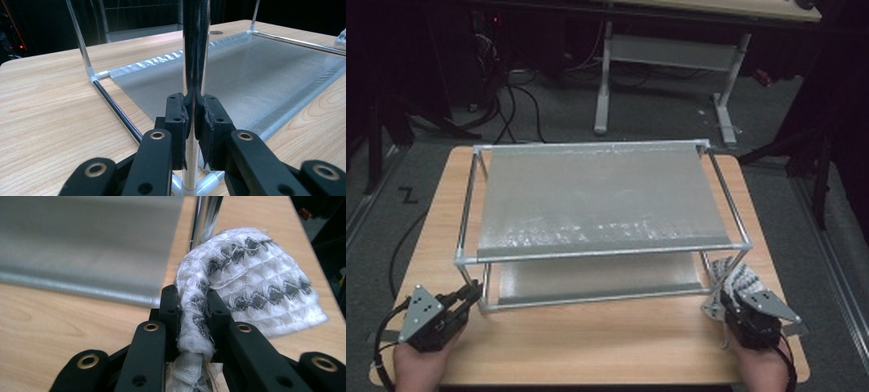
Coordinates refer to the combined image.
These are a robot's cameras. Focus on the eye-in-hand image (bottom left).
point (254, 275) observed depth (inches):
4.7
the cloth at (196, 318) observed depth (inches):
3.3
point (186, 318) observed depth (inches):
3.3
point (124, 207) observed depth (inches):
11.0
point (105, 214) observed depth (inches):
10.3
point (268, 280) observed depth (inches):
4.7
